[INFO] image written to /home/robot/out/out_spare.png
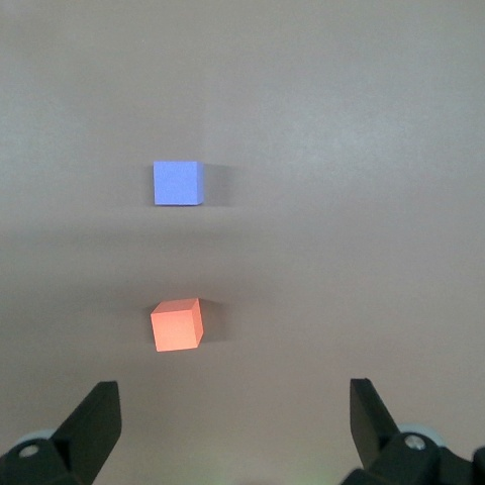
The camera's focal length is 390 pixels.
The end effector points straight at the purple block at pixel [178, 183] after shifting 10.0 centimeters left and 9.9 centimeters up.
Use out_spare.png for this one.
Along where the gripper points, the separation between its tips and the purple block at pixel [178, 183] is 39.2 centimeters.
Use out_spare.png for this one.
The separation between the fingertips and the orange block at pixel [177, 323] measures 43.4 centimeters.
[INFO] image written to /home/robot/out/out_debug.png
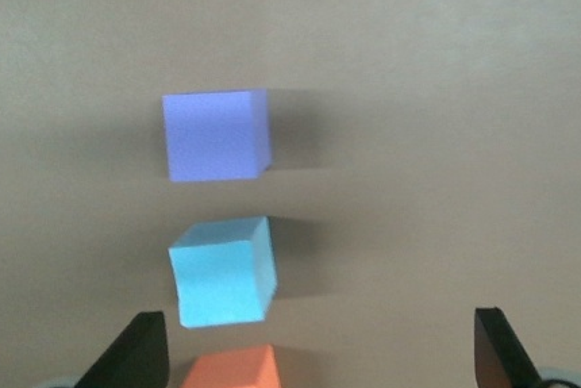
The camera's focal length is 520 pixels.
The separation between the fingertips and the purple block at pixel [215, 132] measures 21.3 centimeters.
